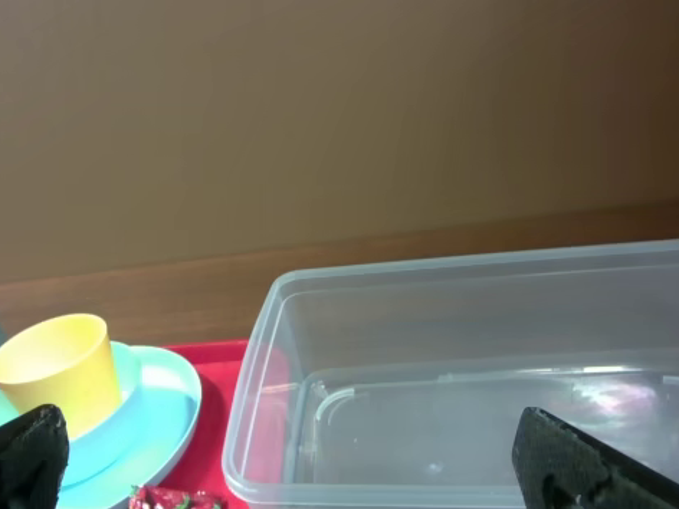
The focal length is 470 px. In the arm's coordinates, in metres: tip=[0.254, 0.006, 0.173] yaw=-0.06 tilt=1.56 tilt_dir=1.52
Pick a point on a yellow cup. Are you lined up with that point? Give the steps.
Yellow cup: at (51, 367)
Spot straight below the gripper: below the image
Gap right in the image ≈ -0.182 m
Gap up in the image ≈ 0.180 m
Image right, in the arm's axes = (cos(yaw), sin(yaw)) = (cos(-0.06), sin(-0.06)) = (0.998, -0.060)
Image up, in the arm's axes = (-sin(yaw), cos(yaw)) = (0.060, 0.998)
Move = gap right × image right + gap up × image up = -0.182 × (0.998, -0.060) + 0.180 × (0.060, 0.998) = (-0.171, 0.191) m
Target = tip + move = (0.254, 0.006) + (-0.171, 0.191) = (0.083, 0.197) m
Distance to move = √((-0.171)² + 0.191²) = 0.256 m
Lined up (within 0.02 m)? 0.256 ≥ 0.02, so no
